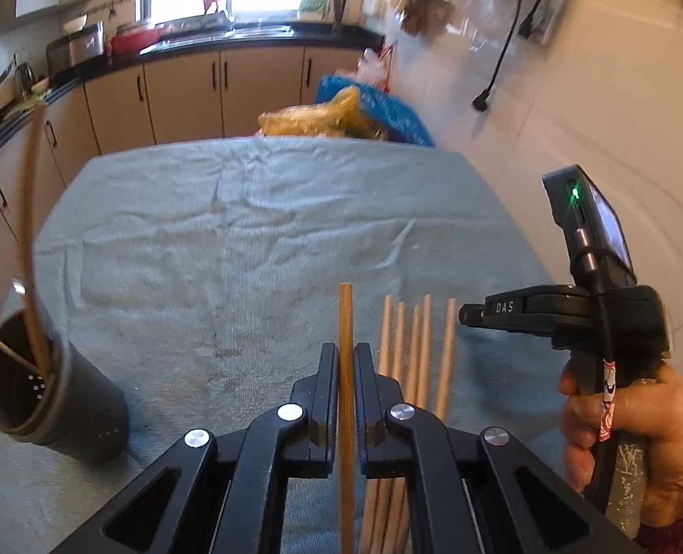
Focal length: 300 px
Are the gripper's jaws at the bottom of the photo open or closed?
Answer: Nearly closed, around a thin stick
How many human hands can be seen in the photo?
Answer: One human hand can be seen, at the right edge.
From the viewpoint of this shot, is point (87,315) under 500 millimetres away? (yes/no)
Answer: Yes
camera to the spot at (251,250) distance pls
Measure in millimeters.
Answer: 293 millimetres
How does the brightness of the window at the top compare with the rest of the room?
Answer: The window is very bright and washed out, while the rest of the room is more dimly lit.
